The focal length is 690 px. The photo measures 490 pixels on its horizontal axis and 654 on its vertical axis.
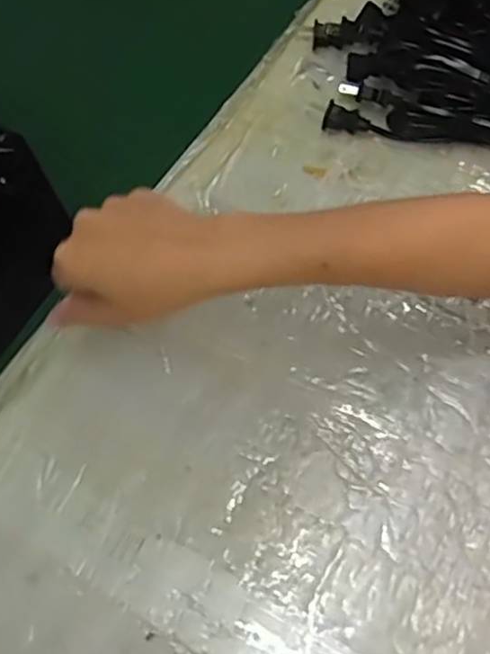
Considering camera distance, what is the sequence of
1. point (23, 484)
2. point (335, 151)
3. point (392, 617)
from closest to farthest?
point (392, 617) → point (23, 484) → point (335, 151)

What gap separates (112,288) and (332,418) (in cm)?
17.3

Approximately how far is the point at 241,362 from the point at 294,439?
6.7 cm

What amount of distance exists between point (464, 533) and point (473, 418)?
74mm

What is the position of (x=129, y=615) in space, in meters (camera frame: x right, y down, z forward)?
(-0.066, 0.167, 0.444)

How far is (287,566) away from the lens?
0.445 metres

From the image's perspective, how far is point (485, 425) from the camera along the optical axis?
46.8 cm

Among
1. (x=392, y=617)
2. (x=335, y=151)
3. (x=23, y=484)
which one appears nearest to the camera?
(x=392, y=617)

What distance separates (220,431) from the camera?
48.6 centimetres

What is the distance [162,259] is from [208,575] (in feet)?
0.639

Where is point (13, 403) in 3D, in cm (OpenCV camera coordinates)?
(-15.7, 5.0, 50.7)

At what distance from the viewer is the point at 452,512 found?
0.448 m

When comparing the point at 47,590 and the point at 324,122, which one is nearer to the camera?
the point at 47,590

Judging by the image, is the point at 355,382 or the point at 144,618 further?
the point at 355,382

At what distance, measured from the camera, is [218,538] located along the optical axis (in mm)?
457

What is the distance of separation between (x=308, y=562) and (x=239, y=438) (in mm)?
89

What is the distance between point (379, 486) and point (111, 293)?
8.29 inches

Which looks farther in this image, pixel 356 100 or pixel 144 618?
pixel 356 100

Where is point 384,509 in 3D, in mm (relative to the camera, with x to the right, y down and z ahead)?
(90, 115, 453)

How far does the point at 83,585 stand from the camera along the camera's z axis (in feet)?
1.492

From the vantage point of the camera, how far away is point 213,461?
47.9 cm

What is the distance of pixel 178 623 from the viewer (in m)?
0.439

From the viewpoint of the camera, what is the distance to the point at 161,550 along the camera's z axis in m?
0.457
